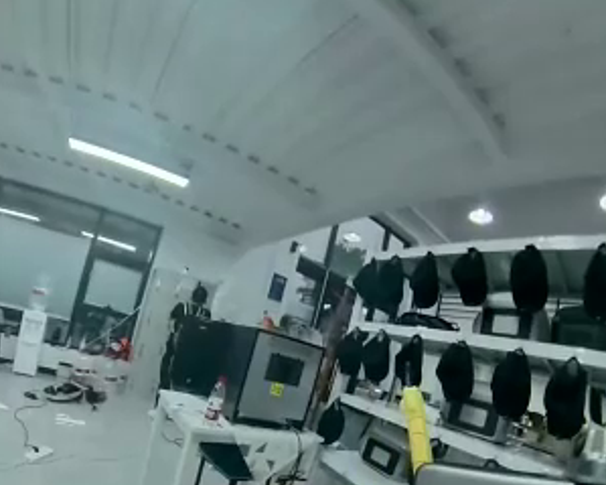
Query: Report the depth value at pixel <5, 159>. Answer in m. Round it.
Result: Looks like 3.1 meters.
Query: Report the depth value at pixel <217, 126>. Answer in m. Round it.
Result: Looks like 2.7 meters.
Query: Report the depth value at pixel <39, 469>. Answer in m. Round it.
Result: Looks like 1.0 meters.
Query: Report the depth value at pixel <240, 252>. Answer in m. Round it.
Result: Looks like 5.0 meters.
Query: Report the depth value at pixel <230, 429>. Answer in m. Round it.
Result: Looks like 1.1 meters.
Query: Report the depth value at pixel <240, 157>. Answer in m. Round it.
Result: Looks like 3.1 meters.
